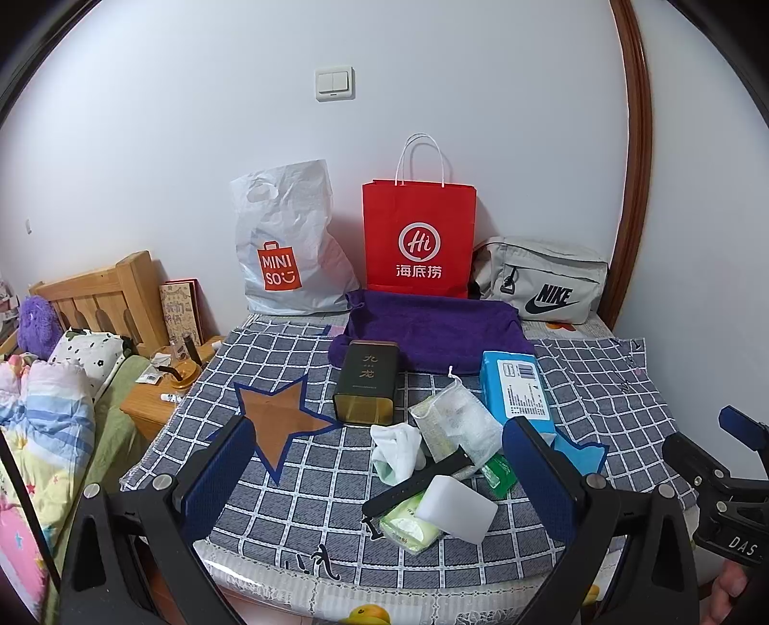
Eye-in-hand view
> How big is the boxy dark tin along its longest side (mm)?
128
